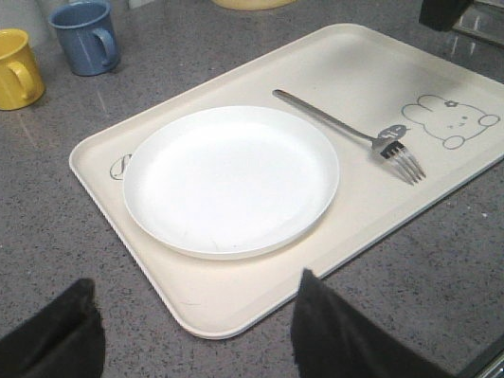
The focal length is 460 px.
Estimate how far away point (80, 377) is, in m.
0.095
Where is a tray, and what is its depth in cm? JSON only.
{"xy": [383, 85], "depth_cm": 47.9}
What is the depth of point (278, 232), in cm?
36.1
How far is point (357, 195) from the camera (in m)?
0.380
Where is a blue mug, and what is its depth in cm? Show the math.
Location: (81, 24)
Edge pixels: (60, 43), (114, 33)
Span in pixels = √((114 - 60)² + (43 - 33)²) = 55 px
Real span ≈ 6.8 cm
Depth = focal length · real span / span in pixels = 460 · 6.8 / 55 = 56.9 cm
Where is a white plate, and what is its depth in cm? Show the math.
Location: (229, 182)
Edge pixels: (123, 182), (337, 182)
Span in pixels = 337 - 123 = 214 px
Real span ≈ 18.0 cm
Depth = focal length · real span / span in pixels = 460 · 18.0 / 214 = 38.7 cm
